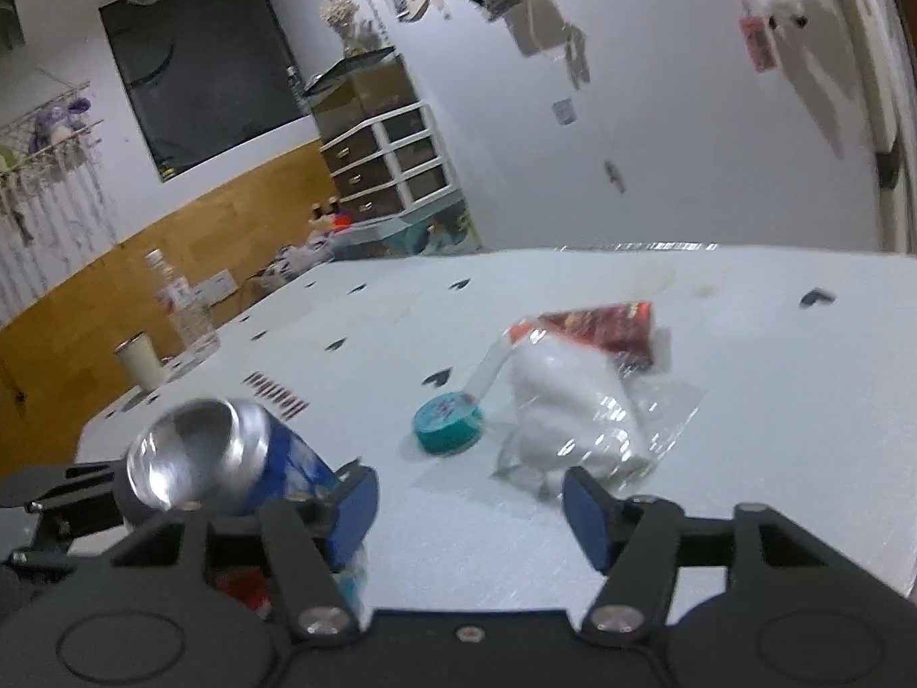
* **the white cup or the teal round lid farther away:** white cup
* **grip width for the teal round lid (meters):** 0.05
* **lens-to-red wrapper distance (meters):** 0.34
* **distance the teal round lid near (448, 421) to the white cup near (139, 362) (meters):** 0.77
